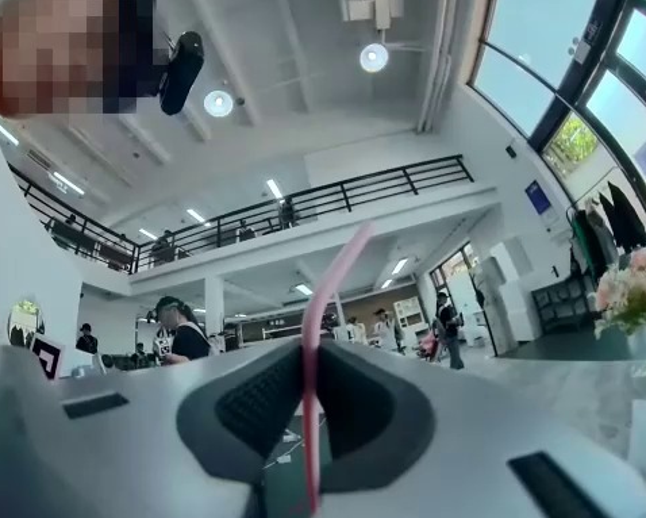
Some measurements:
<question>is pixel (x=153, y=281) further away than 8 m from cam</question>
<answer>no</answer>
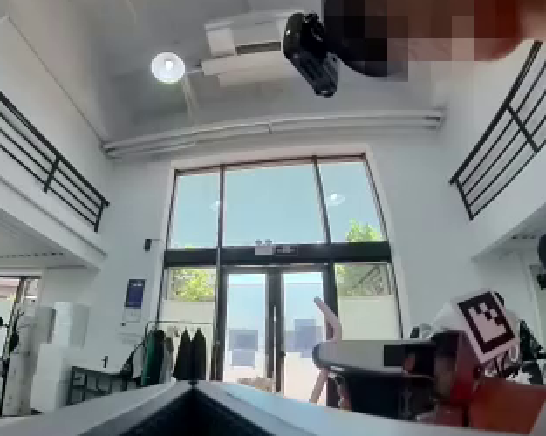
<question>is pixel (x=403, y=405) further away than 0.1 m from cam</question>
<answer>yes</answer>
